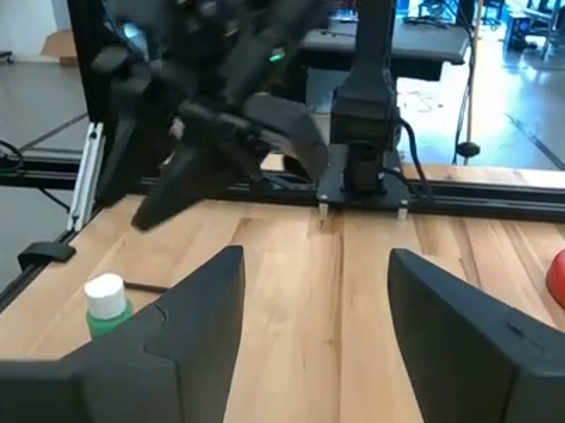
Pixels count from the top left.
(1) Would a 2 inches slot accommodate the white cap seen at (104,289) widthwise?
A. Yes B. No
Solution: A. Yes
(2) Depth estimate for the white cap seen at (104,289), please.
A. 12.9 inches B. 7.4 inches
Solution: A. 12.9 inches
